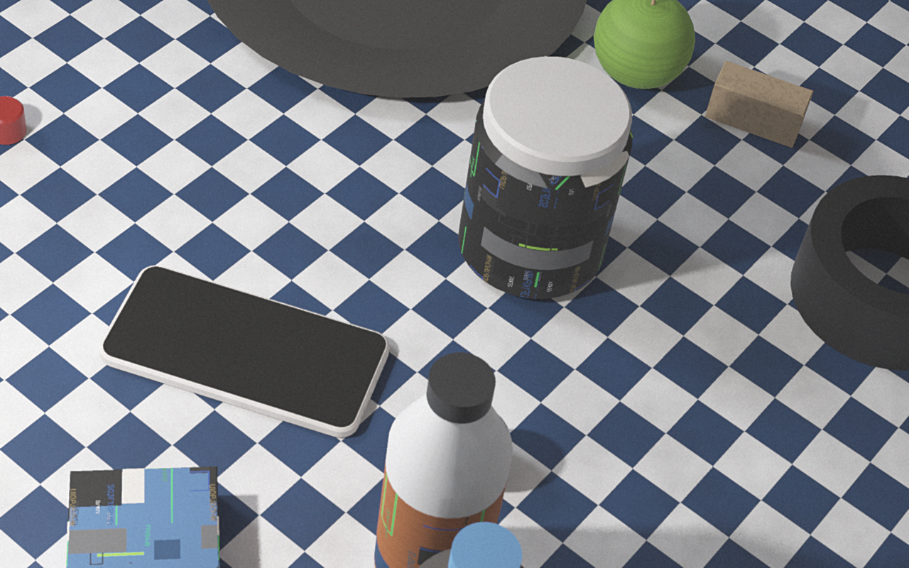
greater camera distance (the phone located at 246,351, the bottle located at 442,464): the phone
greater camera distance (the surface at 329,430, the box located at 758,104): the box located at 758,104
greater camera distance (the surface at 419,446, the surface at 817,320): the surface at 817,320
